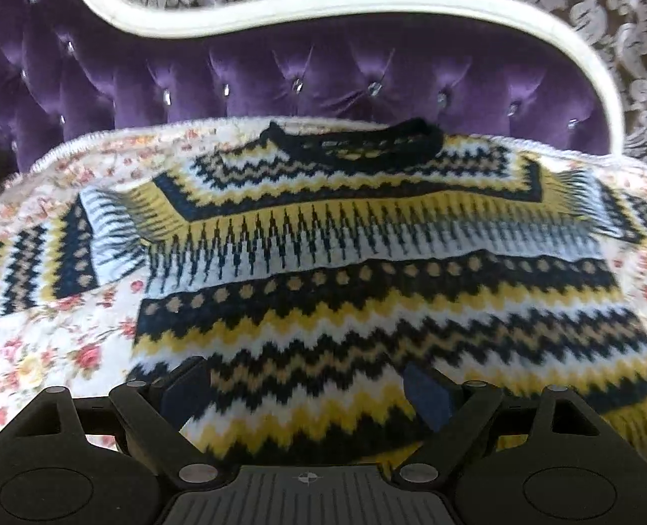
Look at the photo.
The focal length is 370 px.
### Looking at this photo, is point (23, 170) or point (472, 77) farther from where the picture was taken? Tell me briefly.
As for point (23, 170) and point (472, 77), the farther away is point (23, 170).

### Which one's nearer, point (168, 293) or point (366, 89)? Tell me briefly.
Of point (168, 293) and point (366, 89), the lower depth value goes to point (168, 293).

### Not the pixel distance, the real one: how far is point (168, 293) from point (101, 168)? Tell me briefly.
Point (168, 293) and point (101, 168) are 0.258 m apart.

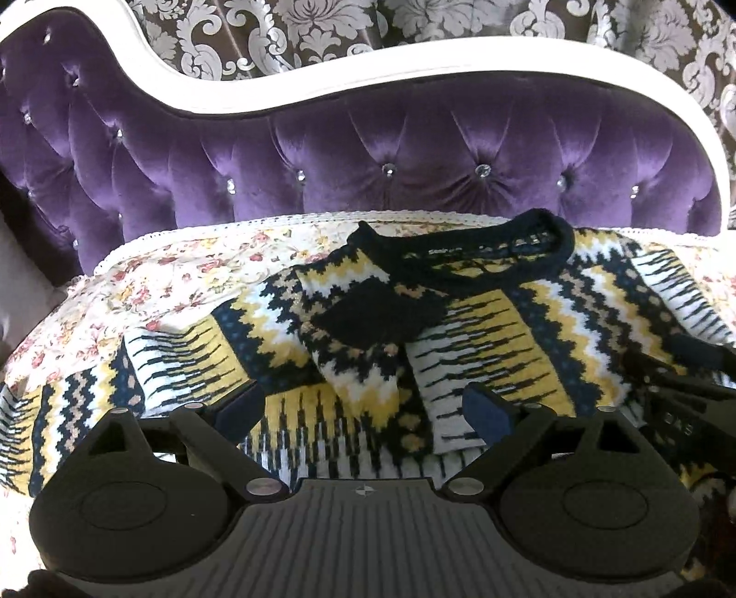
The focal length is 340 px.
### Looking at this photo, is point (378, 215) or point (255, 324) farther from where the picture was taken? Tell me briefly.
As for point (378, 215) and point (255, 324), the farther away is point (378, 215).

### Which one's nearer, point (373, 202) or point (181, 421)? Tell me briefly.
Of point (373, 202) and point (181, 421), the lower depth value goes to point (181, 421).

### Not the pixel distance, the real one: how far is point (373, 202) from point (422, 309)? Tell me briefly.
Point (373, 202) and point (422, 309) are 0.153 m apart.

